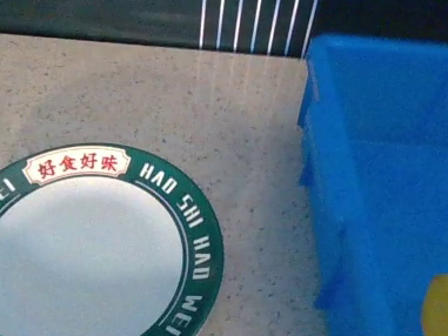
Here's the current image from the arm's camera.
In this wrist-cam shot, is the green-rimmed plate at pixel (82, 267) on the left or the right side of the fingers? Return JSON. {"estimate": "left"}
how far away is the green-rimmed plate at pixel (82, 267) from the camera in this shot
Use centimetres. Return JSON. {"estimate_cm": 29.7}
